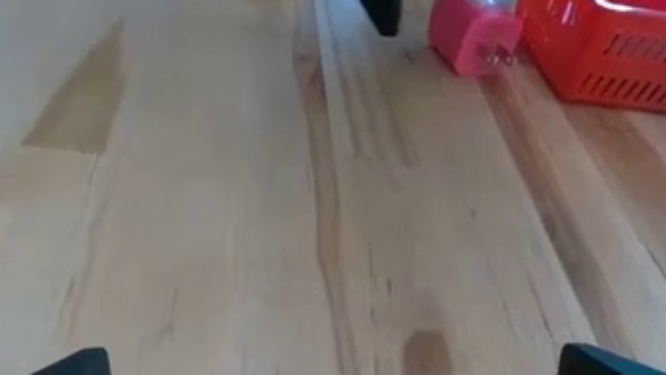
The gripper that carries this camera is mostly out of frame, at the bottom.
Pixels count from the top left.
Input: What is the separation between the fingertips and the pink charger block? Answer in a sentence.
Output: The gap between the jaw tips and the pink charger block is about 27.3 cm.
